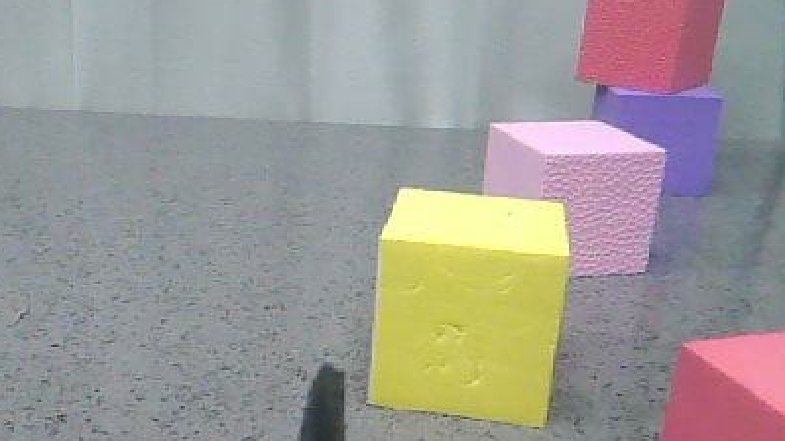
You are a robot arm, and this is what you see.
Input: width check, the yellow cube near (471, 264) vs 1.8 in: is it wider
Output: yes
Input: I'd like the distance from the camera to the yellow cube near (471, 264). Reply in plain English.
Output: The distance from the camera to the yellow cube near (471, 264) is 30.7 cm.
